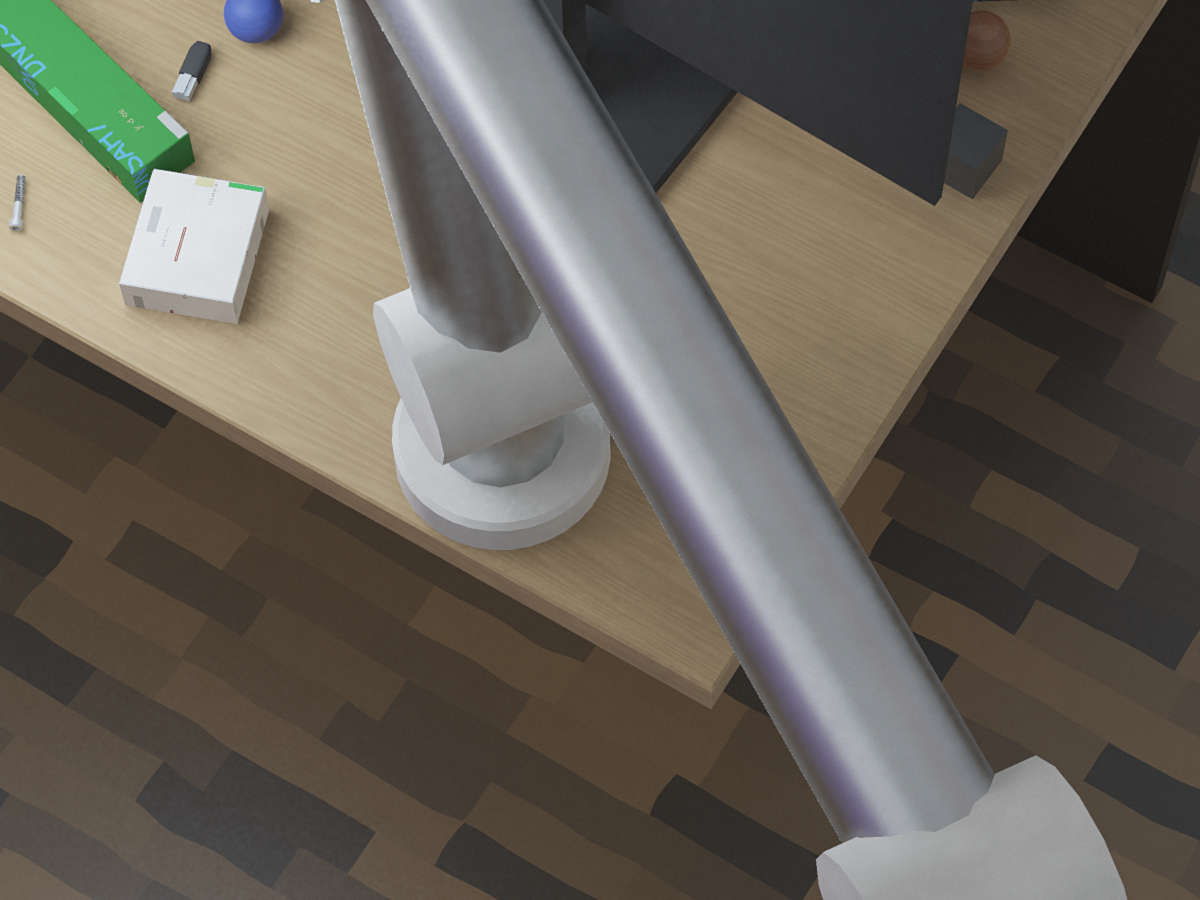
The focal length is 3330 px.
**How far apart, point to point, are point column 893, row 167 and the box at column 194, row 246? Tell me briefly.**
Approximately 0.45 meters.

**What's the camera depth reading for the box at column 194, row 246? Tell me briefly.**
Roughly 2.13 meters.

**Work out whether point column 267, row 479 or the cube at column 973, row 151 is the more distant one. Tell me briefly.**
point column 267, row 479

**From where this photo was taken, how far away is the bolt at column 18, row 205? Tell me briefly.**
Looks like 2.17 meters.

